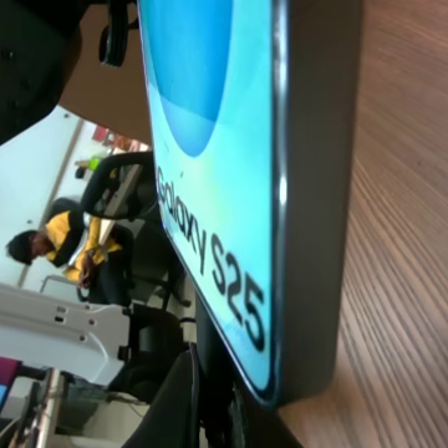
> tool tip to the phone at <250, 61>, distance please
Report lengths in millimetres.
Approximately 76 millimetres.
